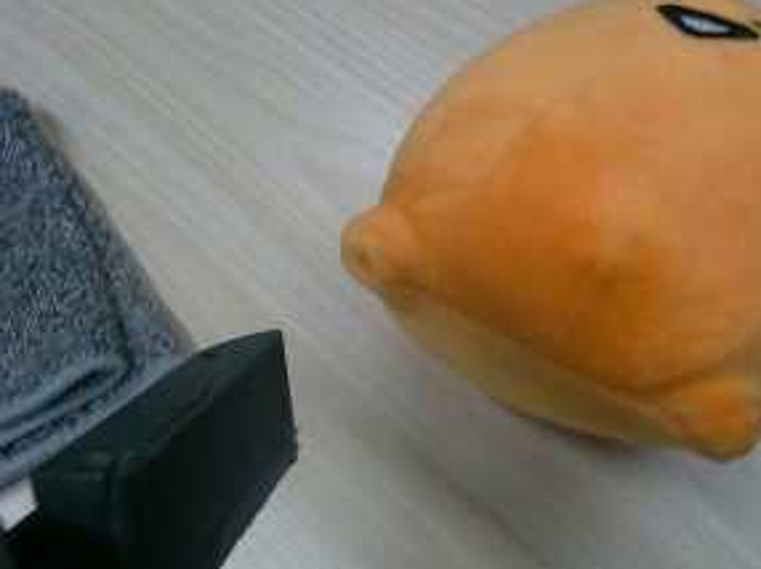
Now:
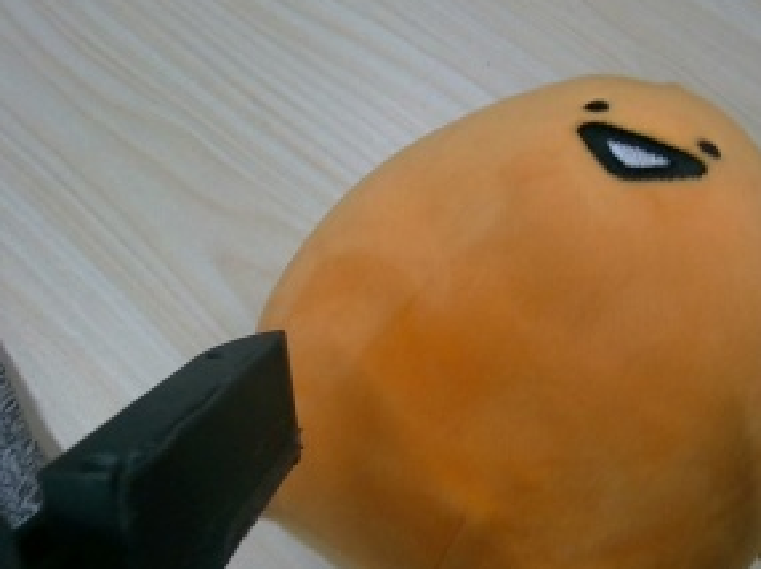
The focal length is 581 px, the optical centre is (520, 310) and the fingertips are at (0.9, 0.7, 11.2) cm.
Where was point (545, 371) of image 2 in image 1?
[649, 158]
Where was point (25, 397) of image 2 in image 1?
[141, 272]
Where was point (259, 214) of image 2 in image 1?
[339, 131]
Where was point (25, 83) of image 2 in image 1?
[125, 21]
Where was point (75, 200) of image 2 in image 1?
[175, 116]
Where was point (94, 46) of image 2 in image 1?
out of view
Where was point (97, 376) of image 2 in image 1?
[203, 258]
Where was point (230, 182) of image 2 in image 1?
[312, 105]
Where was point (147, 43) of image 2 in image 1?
out of view
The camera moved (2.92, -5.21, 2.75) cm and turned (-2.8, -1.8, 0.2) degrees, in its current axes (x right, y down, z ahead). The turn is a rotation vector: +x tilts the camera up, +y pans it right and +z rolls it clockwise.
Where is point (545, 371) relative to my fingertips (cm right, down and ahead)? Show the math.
Match in image 1: (649, 158)
Lens distortion: small
With the camera's turn undone = (649, 158) rotated by (2.8, 1.8, -0.2) degrees = (670, 125)
Disparity in y = 125 - 371 = -246 px
Pixels from centre = 125 - 310 = -185 px
Depth = (focal length * move down - pixels from centre * move ahead) / disparity = (581 * (-5.21) - (-185) * 2.75) / (-246) = (-3027.01 - (-508.75)) / (-246) = -2518.26 / (-246) = 10.2 cm
Right of the camera = (x - centre x) * depth / focal length = (545 - 520) * 10.2 / 581 = 0.4 cm
Down from the camera = (y - centre y) * depth / focal length = (371 - 310) * 10.2 / 581 = 1.1 cm
From the fingertips = (right, down, depth) - fingertips = (0.4, 1.1, 10.2) - (0.9, 0.7, 11.2) = (-0.5, 0.4, -1.0) cm
Is that point where the fingertips would close? yes
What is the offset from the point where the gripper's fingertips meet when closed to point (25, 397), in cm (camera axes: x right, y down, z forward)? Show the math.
Match in image 1: (141, 272)
Lens distortion: small
With the camera's turn undone = (141, 272) rotated by (2.8, 1.8, -0.2) degrees = (165, 246)
Disparity in y = 246 - 397 = -151 px
Pixels from centre = 246 - 310 = -64 px
Depth = (focal length * move down - pixels from centre * move ahead) / disparity = (581 * (-5.21) - (-64) * 2.75) / (-151) = (-3027.01 - (-176)) / (-151) = -2851.01 / (-151) = 18.9 cm
Right of the camera ~ -16.3 cm
Down from the camera ~ 2.9 cm
From the fingertips = (right, down, depth) - fingertips = (-16.3, 2.9, 18.9) - (0.9, 0.7, 11.2) = (-17.2, 2.2, 7.7) cm
Is that point where the fingertips would close? no
